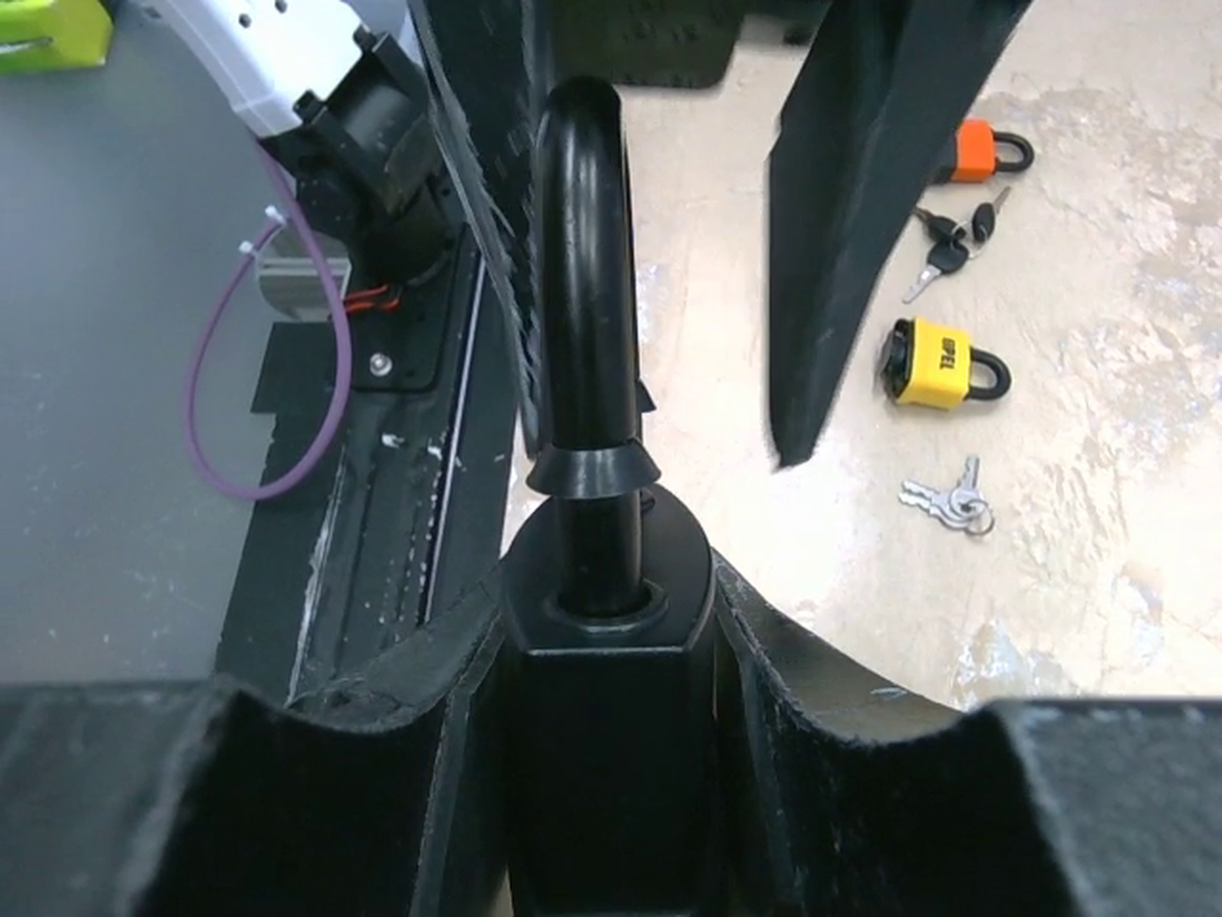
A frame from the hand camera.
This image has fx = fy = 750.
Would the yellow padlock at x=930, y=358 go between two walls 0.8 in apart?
no
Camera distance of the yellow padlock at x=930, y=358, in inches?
16.5 in or so.
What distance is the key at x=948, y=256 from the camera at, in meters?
Close to 0.470 m.
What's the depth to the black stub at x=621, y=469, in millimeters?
It's roughly 86 mm from the lens.
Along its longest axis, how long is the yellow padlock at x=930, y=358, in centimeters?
I'd put the yellow padlock at x=930, y=358 at 7.5 cm.
